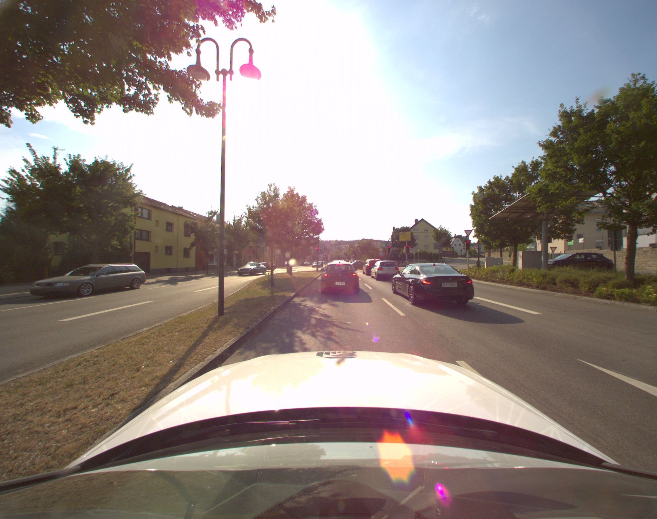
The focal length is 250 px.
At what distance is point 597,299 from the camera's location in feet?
27.0

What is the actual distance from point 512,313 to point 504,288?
6536 mm

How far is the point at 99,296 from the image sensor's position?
11.2 metres

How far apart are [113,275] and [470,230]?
102 feet

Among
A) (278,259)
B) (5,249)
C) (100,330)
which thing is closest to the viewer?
(100,330)

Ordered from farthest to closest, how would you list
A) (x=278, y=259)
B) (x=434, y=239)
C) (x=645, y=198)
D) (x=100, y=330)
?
(x=278, y=259) > (x=434, y=239) > (x=645, y=198) > (x=100, y=330)

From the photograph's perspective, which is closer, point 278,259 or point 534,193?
point 534,193

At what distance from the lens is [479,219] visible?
18644mm

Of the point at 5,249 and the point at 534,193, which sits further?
the point at 5,249

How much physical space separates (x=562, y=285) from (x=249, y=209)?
14.0 metres

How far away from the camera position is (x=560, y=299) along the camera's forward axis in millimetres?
8705

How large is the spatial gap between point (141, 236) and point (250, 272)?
11113 millimetres

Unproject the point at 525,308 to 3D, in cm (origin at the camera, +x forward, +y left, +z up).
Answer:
(728, -570, -147)

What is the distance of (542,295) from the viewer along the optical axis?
988cm

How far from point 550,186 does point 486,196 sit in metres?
9.12

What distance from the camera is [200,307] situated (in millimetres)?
7904

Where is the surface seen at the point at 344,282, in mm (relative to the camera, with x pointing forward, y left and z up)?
(10725, -485, -1067)

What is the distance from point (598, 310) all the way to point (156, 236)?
33154 mm

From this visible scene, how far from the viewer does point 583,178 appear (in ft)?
29.8

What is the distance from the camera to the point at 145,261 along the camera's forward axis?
25358 mm

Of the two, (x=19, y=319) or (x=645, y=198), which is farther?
(x=645, y=198)

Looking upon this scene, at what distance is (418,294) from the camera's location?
24.8 ft

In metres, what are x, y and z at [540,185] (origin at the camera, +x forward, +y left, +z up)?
(10.86, -9.14, 3.16)
